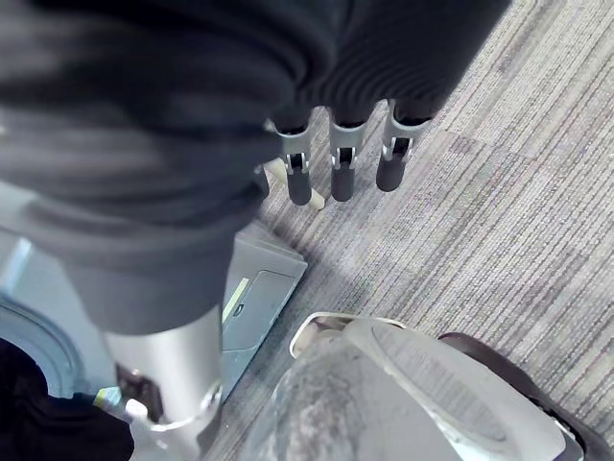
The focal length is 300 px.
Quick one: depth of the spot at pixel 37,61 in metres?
0.038 m

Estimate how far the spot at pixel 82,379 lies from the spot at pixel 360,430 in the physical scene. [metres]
0.320 m

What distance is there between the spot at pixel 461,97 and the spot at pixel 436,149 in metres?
0.089 m

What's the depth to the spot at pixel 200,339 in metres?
0.069 m

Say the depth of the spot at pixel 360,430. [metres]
0.078 m

